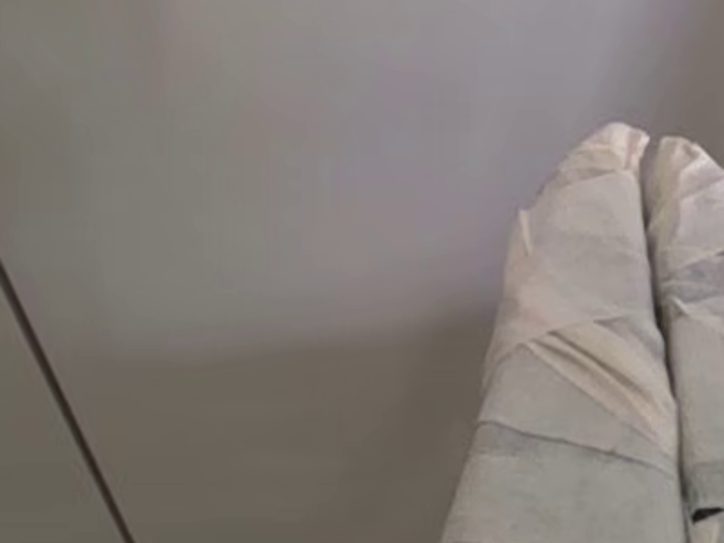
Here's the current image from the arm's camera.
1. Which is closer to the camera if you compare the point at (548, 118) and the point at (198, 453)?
the point at (548, 118)
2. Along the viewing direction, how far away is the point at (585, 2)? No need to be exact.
18 in
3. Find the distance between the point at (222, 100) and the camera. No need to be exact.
18 in
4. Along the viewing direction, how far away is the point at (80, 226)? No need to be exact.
20 in
